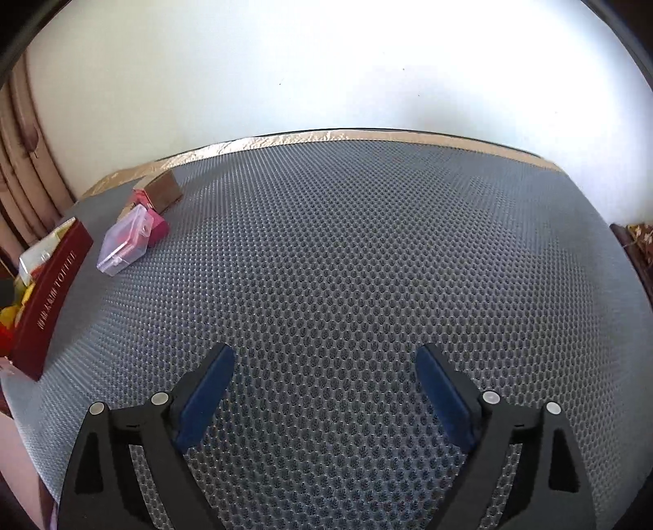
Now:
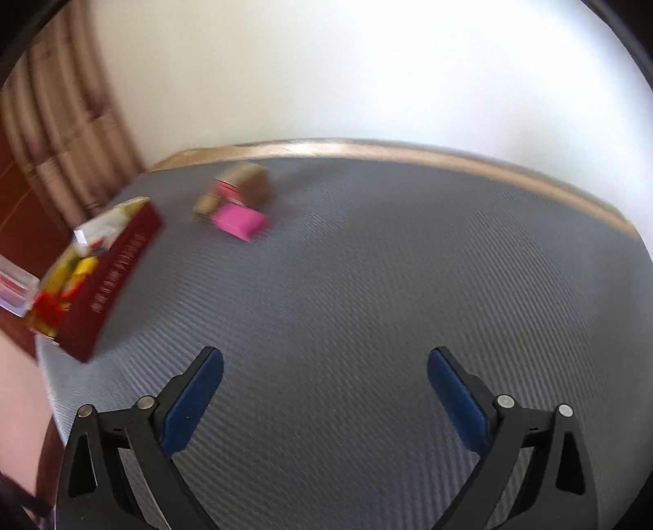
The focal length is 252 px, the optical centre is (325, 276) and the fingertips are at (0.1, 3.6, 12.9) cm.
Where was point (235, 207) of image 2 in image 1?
[151, 212]
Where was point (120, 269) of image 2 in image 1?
[57, 286]
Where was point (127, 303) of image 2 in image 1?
[67, 316]
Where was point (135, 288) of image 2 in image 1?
[72, 302]
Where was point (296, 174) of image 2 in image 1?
[204, 173]
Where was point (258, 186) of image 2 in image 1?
[170, 188]
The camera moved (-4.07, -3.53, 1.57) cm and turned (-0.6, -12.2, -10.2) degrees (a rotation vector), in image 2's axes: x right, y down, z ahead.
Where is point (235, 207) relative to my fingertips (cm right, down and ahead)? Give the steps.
Match in image 1: (151, 212)
Lens distortion: too large to triangulate
Estimated depth ≈ 25.5 cm
Right of the camera ≈ -9.8 cm
Down from the camera ≈ -7.6 cm
Offset = (right, down, depth) - fingertips = (-9.8, -7.6, 25.5) - (0.1, 3.6, 12.9) = (-9.9, -11.2, 12.6) cm
Between the fingers? no
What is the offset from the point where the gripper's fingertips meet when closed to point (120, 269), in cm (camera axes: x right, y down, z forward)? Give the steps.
Match in image 1: (57, 286)
Lens distortion: too large to triangulate
Estimated depth ≈ 22.5 cm
Right of the camera ≈ -24.4 cm
Down from the camera ≈ -0.9 cm
Offset = (right, down, depth) - fingertips = (-24.4, -0.9, 22.5) - (0.1, 3.6, 12.9) = (-24.5, -4.5, 9.6) cm
Between the fingers? no
